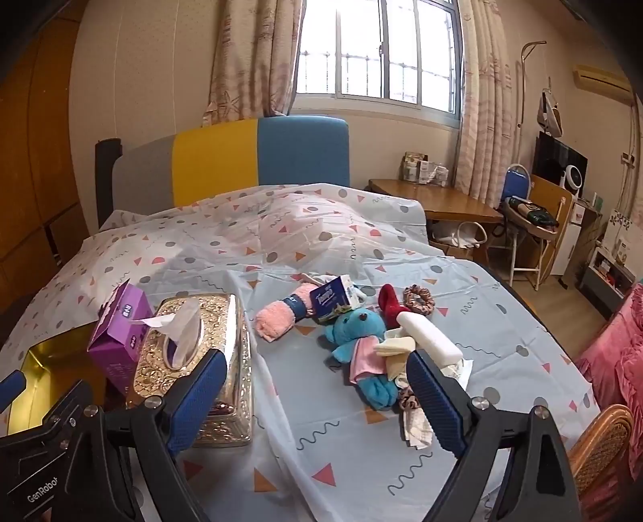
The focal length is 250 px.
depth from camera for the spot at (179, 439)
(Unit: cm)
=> About 6.1 centimeters.
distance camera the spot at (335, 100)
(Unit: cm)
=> Roughly 104.0 centimeters.
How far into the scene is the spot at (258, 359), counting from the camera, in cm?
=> Estimated at 31.5 centimeters.
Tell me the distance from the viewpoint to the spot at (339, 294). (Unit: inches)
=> 14.0 inches.
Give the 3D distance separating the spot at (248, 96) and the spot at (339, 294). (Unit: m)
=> It comes to 1.045 meters.
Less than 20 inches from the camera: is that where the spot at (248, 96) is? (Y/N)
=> N
